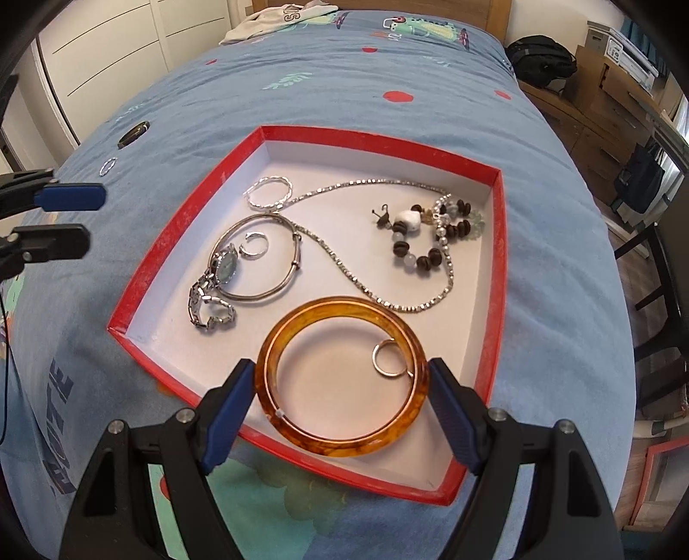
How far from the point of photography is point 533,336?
0.432ft

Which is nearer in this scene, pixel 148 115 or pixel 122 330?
pixel 122 330

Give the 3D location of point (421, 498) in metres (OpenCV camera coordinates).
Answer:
(0.030, 0.077, 0.072)

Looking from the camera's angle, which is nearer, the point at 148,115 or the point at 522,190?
the point at 522,190

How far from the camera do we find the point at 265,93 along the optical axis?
320 mm

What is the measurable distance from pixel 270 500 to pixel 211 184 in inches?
8.30

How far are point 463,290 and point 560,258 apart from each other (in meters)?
0.108

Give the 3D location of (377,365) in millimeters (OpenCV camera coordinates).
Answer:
(19, 39, 134)

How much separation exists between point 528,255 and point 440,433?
140 millimetres

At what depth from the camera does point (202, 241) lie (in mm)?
180

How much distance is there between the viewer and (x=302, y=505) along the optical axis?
9.9 centimetres

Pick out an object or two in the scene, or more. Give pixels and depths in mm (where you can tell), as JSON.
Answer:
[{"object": "silver watch", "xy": [212, 283], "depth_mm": 156}, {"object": "red box", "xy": [166, 239], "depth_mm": 150}, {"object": "dark ring", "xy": [134, 133]}, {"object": "amber bangle", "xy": [339, 374]}, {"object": "silver bangle", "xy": [285, 276]}, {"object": "bead bracelet", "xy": [434, 236]}]

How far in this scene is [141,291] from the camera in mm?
139

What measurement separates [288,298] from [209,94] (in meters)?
0.471

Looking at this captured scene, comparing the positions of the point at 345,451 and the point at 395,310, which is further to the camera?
the point at 395,310

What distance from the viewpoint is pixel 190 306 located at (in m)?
0.152

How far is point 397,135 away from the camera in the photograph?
23.3cm

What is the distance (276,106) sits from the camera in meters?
0.287
